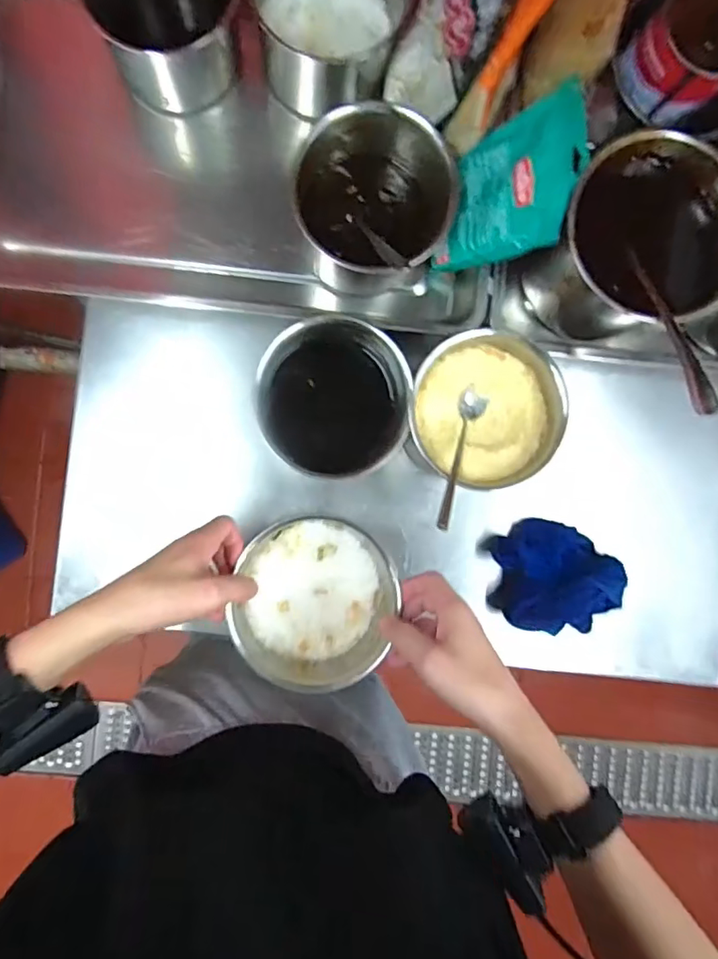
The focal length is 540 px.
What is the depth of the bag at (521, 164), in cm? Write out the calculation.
Opposite edges: (577, 80), (433, 267)
Real span across the view ~ 23.1 cm
Apparent span = sqrt((577 - 433)**2 + (267 - 80)**2) = 236 px
Depth = focal length * real span / apparent span = 540 * 23.1 / 236 = 52.9 cm
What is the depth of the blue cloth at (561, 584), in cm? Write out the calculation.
Opposite edges: (487, 593), (624, 593)
Real span across the view ~ 15.5 cm
Apparent span = 624 - 487 = 137 px
Depth = focal length * real span / apparent span = 540 * 15.5 / 137 = 61.1 cm
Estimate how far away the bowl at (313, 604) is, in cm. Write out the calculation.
Opposite edges: (313, 515), (313, 693)
Real span across the view ~ 17.0 cm
Apparent span = 693 - 515 = 178 px
Depth = focal length * real span / apparent span = 540 * 17.0 / 178 = 51.6 cm
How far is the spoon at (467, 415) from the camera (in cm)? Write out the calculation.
Opposite edges: (479, 394), (437, 527)
Real span across the view ~ 14.0 cm
Apparent span = sqrt((479 - 437)**2 + (527 - 394)**2) = 139 px
Depth = focal length * real span / apparent span = 540 * 14.0 / 139 = 54.4 cm
